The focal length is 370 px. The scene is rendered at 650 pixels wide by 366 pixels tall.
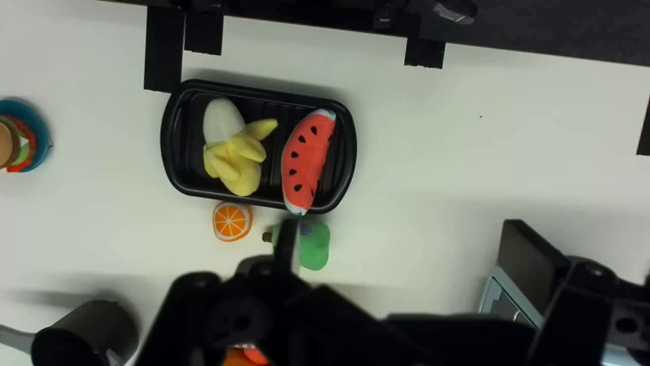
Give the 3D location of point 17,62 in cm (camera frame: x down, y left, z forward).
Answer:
(-16.3, 41.5, 50.0)

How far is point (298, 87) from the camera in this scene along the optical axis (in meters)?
0.497

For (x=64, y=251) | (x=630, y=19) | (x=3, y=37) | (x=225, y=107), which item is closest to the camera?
(x=225, y=107)

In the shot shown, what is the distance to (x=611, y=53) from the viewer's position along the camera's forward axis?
1.189 meters

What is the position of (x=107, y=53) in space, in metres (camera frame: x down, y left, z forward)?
(-0.173, 0.291, 0.495)

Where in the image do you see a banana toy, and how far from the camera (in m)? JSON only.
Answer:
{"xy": [236, 152], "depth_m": 0.466}

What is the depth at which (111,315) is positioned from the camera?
53.9cm

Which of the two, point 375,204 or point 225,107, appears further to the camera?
point 375,204

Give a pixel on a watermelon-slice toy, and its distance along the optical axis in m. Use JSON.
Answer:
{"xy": [306, 160], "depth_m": 0.466}

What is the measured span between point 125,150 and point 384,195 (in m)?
0.369

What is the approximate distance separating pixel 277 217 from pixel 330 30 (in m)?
0.263

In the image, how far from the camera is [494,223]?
20.89 inches

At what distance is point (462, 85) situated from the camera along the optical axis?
49.2cm

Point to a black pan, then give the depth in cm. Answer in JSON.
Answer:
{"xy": [264, 97], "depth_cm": 47.5}

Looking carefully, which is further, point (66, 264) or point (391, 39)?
point (66, 264)

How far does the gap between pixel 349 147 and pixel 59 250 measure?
46.1 centimetres

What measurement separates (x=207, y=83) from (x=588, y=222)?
1.819 ft

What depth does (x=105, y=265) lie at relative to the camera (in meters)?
0.562

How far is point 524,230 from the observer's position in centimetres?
14.2

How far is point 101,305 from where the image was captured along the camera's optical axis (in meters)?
0.548
